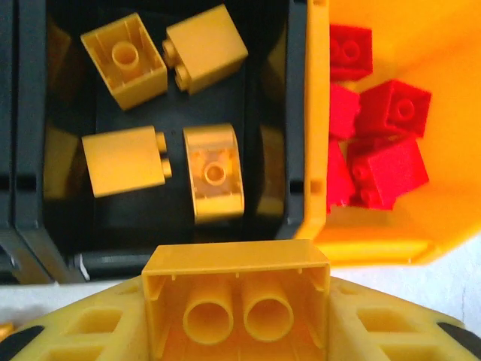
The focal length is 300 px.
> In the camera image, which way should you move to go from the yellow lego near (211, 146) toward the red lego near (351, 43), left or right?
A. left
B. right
B
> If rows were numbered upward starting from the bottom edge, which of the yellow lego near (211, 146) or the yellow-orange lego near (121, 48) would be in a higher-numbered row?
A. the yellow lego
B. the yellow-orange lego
B
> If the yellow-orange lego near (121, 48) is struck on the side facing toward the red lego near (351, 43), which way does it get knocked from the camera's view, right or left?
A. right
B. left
B
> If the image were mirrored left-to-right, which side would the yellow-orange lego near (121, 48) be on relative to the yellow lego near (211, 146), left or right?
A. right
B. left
A
